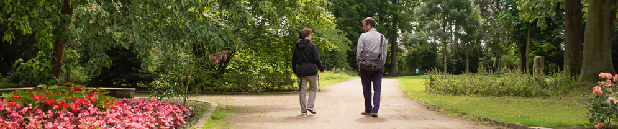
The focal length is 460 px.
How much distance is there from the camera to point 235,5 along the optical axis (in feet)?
25.0

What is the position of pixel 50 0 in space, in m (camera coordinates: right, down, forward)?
(-3.66, -0.91, 6.66)

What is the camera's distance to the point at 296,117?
7.55 metres

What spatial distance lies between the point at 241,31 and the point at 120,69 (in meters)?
4.06

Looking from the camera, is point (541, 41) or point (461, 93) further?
point (541, 41)

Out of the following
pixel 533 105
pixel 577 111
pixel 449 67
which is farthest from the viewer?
pixel 449 67

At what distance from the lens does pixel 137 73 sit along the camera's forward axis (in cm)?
1472

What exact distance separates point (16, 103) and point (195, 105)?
4319 mm

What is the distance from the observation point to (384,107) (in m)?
9.38

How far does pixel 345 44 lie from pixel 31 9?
2079 cm

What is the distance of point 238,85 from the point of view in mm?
14781

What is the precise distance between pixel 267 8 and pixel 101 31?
8.22 feet

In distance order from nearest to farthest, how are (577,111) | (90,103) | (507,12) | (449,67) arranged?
(90,103), (577,111), (507,12), (449,67)

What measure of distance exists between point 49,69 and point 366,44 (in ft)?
16.1

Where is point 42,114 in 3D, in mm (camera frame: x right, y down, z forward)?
(-2745, 516, 4839)

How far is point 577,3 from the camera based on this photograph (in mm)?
16653

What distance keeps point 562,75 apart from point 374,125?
10.4 meters

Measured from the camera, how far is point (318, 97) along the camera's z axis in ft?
42.1

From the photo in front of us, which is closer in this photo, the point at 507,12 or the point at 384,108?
the point at 384,108

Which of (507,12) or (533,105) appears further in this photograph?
(507,12)

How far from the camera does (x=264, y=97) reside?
1313 cm

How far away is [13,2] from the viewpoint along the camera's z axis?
309 inches

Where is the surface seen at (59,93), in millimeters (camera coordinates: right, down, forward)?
(-3022, 359, 5692)
